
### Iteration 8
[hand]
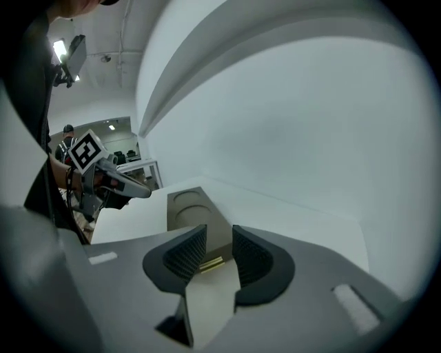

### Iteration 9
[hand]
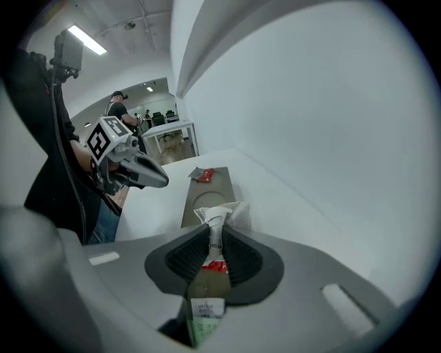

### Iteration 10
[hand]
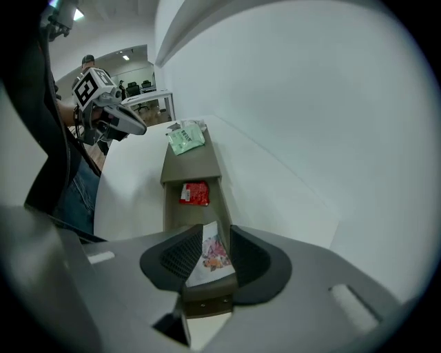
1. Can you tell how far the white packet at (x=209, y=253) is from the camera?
Close to 0.149 meters.
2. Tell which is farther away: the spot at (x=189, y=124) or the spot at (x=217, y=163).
I'd go with the spot at (x=189, y=124).
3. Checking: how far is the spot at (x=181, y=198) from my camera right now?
The camera is 0.212 meters from the spot at (x=181, y=198).
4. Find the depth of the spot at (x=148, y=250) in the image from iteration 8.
That's 0.048 meters.
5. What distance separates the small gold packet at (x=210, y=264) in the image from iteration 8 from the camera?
Somewhere near 0.144 meters.
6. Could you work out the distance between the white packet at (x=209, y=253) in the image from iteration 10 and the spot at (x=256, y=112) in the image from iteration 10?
It comes to 0.471 meters.
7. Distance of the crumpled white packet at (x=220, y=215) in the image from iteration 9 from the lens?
0.109 meters from the camera.
